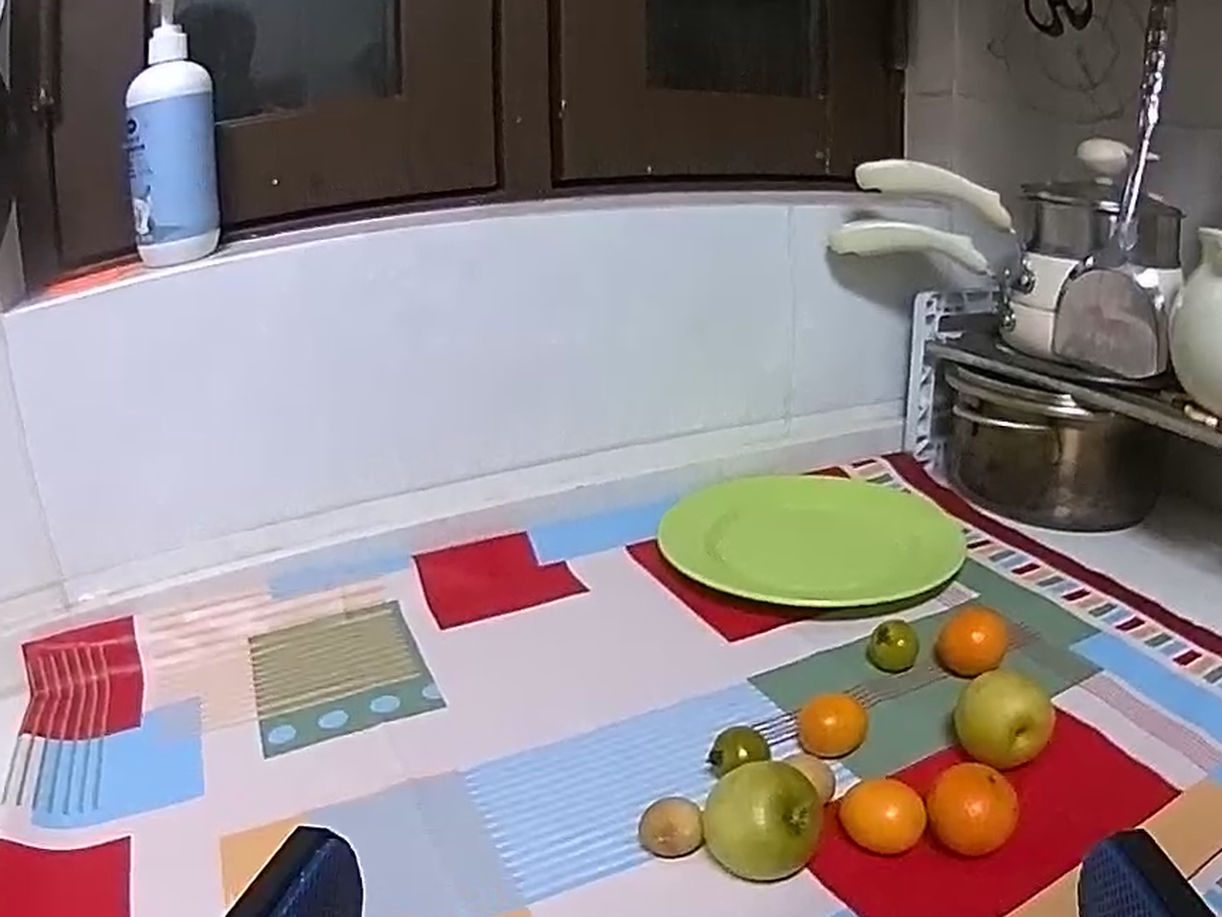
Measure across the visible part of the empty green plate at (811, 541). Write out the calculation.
Physical span ≈ 22.2 cm
Edge pixels: (656, 537), (966, 549)
Span in the image = sqrt((966 - 656)^2 + (549 - 537)^2) = 310 px
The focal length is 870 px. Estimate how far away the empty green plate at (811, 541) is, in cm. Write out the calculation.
Depth = focal length * physical span / span in the image = 870 * 22.2 / 310 = 62.3 cm
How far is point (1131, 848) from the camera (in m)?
0.098
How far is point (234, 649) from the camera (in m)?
0.514
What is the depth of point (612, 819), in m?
0.389
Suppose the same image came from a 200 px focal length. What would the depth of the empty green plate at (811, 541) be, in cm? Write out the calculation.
Depth = focal length * physical span / span in the image = 200 * 22.2 / 310 = 14.3 cm
